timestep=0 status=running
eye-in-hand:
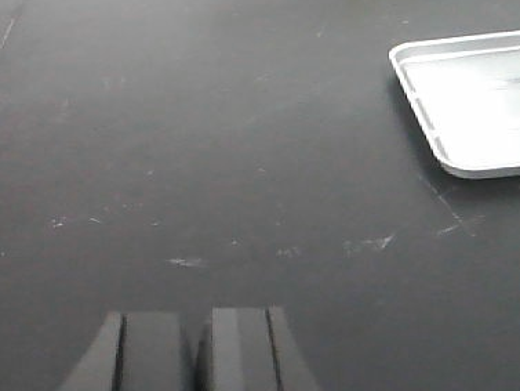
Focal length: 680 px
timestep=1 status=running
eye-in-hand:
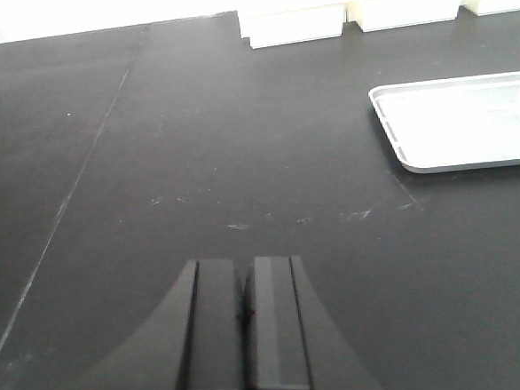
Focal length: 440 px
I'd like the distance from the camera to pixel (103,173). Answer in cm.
The image puts pixel (103,173) at a depth of 40.5 centimeters.
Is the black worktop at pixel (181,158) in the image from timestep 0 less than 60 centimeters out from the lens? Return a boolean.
True
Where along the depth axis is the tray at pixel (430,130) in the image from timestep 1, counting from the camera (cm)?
The z-distance from the camera to the tray at pixel (430,130) in the image from timestep 1 is 38.9 centimeters.
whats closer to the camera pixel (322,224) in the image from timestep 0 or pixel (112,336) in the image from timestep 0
Checking pixel (322,224) in the image from timestep 0 against pixel (112,336) in the image from timestep 0, the one with less depth is pixel (112,336) in the image from timestep 0.
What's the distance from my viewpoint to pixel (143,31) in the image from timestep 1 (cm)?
In camera coordinates, pixel (143,31) in the image from timestep 1 has a depth of 75.7 centimeters.
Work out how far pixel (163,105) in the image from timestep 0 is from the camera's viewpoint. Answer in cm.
Pixel (163,105) in the image from timestep 0 has a depth from the camera of 44.4 centimeters.
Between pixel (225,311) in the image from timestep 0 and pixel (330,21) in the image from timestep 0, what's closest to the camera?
Between pixel (225,311) in the image from timestep 0 and pixel (330,21) in the image from timestep 0, the one more in the foreground is pixel (225,311) in the image from timestep 0.
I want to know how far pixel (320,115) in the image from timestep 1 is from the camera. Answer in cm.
In camera coordinates, pixel (320,115) in the image from timestep 1 has a depth of 43.9 centimeters.
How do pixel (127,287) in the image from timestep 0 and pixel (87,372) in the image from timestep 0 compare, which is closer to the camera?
Pixel (127,287) in the image from timestep 0 and pixel (87,372) in the image from timestep 0 differ in depth, and the closer of them is pixel (87,372) in the image from timestep 0.
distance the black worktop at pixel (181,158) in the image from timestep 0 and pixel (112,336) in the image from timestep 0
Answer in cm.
Measured in 3D, the distance from the black worktop at pixel (181,158) in the image from timestep 0 to pixel (112,336) in the image from timestep 0 is 29.4 centimeters.
